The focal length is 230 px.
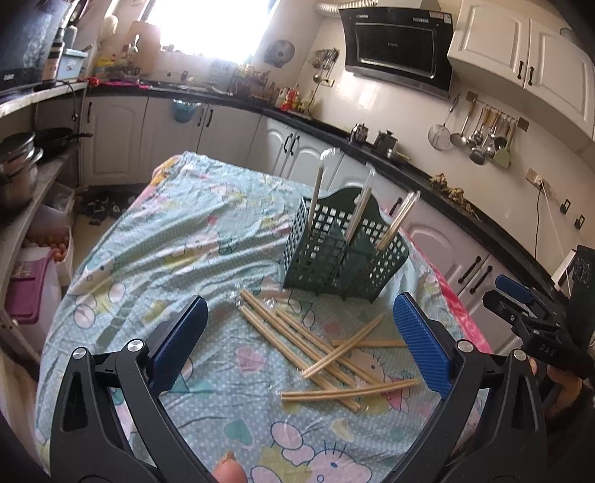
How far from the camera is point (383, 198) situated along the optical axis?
2.967 feet

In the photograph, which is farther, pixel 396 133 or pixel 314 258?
pixel 396 133

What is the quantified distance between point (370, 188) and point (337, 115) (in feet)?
5.600

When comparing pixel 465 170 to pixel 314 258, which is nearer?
pixel 314 258

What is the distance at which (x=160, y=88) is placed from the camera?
103.2cm

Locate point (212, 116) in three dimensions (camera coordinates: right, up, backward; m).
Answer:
(-0.551, 0.789, -1.278)

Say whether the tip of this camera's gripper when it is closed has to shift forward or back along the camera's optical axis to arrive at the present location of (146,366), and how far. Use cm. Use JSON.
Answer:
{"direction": "back", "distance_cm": 7.2}

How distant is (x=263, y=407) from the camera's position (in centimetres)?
17.9

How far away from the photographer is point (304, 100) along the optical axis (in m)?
1.768

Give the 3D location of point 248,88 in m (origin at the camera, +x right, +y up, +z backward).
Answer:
(-0.424, 1.285, -1.657)

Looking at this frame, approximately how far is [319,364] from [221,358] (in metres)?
0.111

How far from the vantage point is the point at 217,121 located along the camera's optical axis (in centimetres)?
132.6

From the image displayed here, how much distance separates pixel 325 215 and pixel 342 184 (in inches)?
29.68

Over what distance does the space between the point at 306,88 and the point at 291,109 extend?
38.6 centimetres

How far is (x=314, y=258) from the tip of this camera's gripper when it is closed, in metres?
0.184

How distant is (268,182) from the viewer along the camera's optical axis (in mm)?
674

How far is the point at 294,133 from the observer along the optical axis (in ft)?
4.147

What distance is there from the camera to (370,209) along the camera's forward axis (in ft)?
1.185

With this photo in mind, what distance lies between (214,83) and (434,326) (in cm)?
212.0

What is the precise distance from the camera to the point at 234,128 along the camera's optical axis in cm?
142.9

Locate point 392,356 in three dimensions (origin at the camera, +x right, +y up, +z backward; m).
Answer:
(0.141, -0.178, -0.286)

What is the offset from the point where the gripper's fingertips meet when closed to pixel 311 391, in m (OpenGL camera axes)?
(0.016, -0.134, -0.080)

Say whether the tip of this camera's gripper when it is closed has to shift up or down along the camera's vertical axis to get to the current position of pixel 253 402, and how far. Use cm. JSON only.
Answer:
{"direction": "down", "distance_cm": 12.9}

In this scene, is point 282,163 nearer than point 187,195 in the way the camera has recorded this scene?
No

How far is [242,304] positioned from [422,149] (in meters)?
1.411

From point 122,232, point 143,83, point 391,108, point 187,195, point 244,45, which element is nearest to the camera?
point 122,232

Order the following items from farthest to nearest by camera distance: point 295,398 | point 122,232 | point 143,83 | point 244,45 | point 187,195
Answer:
point 244,45 > point 143,83 > point 187,195 > point 122,232 > point 295,398
